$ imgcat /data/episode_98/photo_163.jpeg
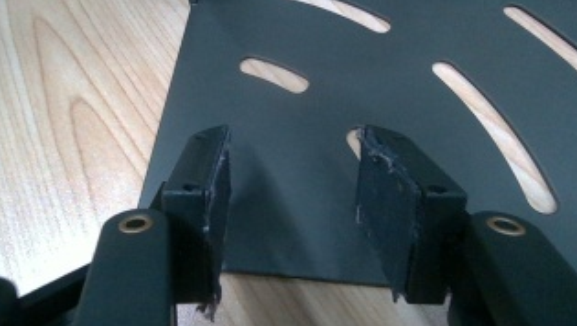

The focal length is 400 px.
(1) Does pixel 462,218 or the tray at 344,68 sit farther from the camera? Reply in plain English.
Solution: I think the tray at 344,68.
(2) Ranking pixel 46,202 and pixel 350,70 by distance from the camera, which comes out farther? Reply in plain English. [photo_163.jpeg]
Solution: Pixel 350,70 is the farther one.
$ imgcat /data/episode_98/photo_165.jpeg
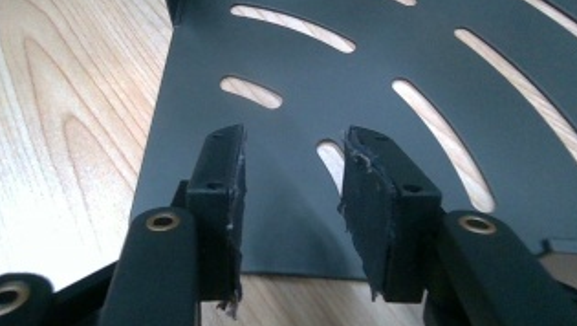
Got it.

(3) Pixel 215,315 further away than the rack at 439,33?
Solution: No.
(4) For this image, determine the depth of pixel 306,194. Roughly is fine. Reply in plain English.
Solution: I'd estimate 13cm.
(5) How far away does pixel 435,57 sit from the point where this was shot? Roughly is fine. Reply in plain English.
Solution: About 16cm from the camera.
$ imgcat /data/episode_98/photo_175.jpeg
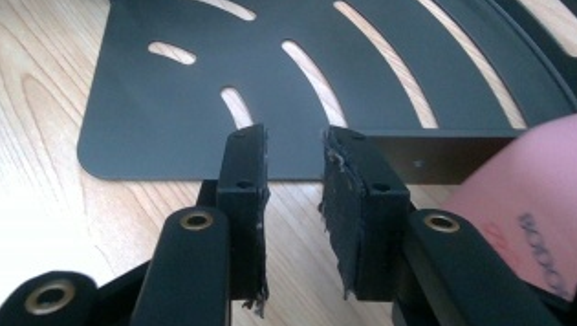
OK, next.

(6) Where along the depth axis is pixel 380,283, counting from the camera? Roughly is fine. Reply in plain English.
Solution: I'd say 8cm.
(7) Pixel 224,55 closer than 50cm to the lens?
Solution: Yes.
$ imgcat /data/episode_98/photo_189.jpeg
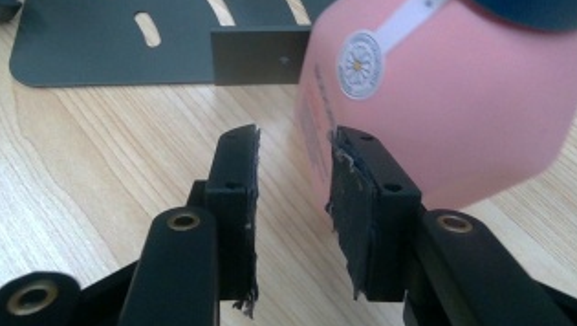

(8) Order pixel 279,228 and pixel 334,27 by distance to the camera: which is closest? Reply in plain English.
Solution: Pretty sure it's pixel 334,27.
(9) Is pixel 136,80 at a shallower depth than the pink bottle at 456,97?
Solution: No.
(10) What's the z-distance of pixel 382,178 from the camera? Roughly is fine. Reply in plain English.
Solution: Approximately 8cm.
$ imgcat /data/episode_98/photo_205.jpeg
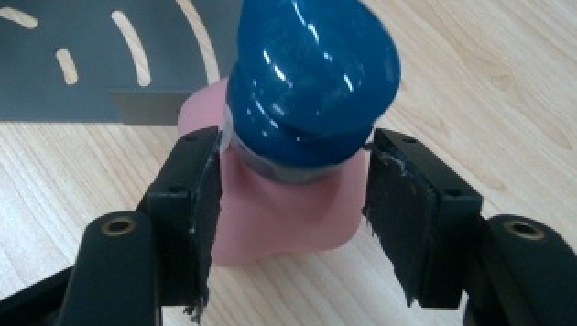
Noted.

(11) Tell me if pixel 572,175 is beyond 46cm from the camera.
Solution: No.
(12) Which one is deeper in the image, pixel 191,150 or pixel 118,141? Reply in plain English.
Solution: I think pixel 118,141.
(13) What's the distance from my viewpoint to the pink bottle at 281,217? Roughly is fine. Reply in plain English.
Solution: About 14cm.
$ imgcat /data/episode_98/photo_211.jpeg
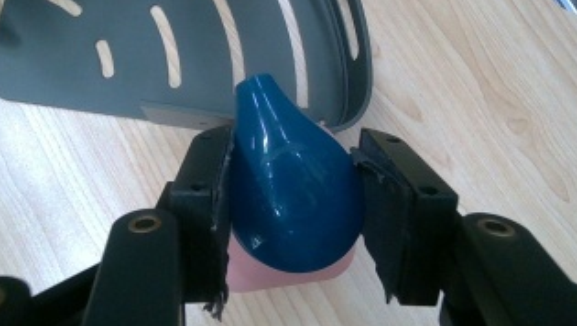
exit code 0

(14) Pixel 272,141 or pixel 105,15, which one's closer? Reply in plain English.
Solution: That would be pixel 272,141.
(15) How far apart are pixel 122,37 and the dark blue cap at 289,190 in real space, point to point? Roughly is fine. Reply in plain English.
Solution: About 20cm, straight-line.
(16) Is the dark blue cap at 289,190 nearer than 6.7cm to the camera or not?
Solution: No.
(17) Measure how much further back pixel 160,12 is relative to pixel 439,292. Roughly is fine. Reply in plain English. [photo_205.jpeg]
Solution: Looks like 16cm.
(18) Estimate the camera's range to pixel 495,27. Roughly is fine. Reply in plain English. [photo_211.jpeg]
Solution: The camera is 29cm from pixel 495,27.
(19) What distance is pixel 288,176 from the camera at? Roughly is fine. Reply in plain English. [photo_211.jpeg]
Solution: About 9cm from the camera.
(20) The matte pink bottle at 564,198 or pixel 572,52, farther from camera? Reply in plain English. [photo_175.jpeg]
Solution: Pixel 572,52 is further away.
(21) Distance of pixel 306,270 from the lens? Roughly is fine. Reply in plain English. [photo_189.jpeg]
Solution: It's 17cm away.
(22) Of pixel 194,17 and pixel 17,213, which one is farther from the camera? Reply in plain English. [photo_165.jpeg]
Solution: Farther: pixel 194,17
